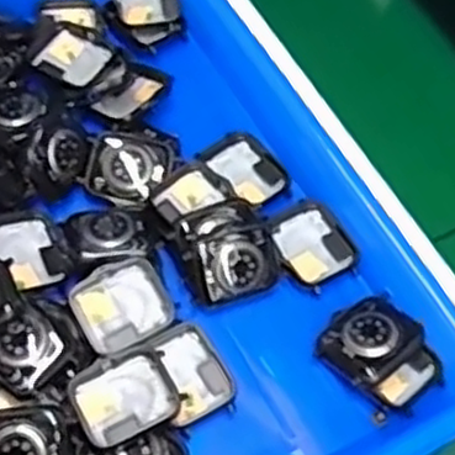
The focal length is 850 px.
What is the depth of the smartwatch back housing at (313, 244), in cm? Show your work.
Endpoints: (294, 206), (333, 278)
Real size ≈ 4.2 cm
Size in the image = √((333 − 294)² + (278 − 206)²) = 82 px
Depth = focal length × real size ÷ size in the image = 850 × 4.2 ÷ 82 = 43.5 cm
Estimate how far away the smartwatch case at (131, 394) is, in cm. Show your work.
Endpoints: (77, 418), (168, 375)
Real size ≈ 4.4 cm
Size in the image = √((168 − 77)² + (418 − 375)²) = 101 px
Depth = focal length × real size ÷ size in the image = 850 × 4.4 ÷ 101 = 37.0 cm
